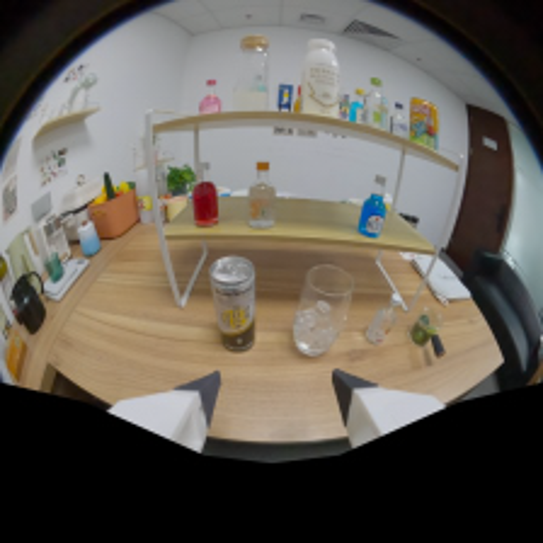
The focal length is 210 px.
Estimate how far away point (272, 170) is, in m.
1.891
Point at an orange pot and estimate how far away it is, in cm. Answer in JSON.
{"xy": [115, 214], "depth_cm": 56.9}
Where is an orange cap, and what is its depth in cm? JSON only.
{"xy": [263, 166], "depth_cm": 26.4}
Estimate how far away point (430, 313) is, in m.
0.319
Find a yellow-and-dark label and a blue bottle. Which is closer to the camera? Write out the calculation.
Yellow-and-dark label: at (233, 304), depth ≈ 25.0 cm
Blue bottle: at (374, 214), depth ≈ 28.6 cm
Comparison: 25.0 < 28.6
Closer to the camera: yellow-and-dark label
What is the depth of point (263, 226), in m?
0.304
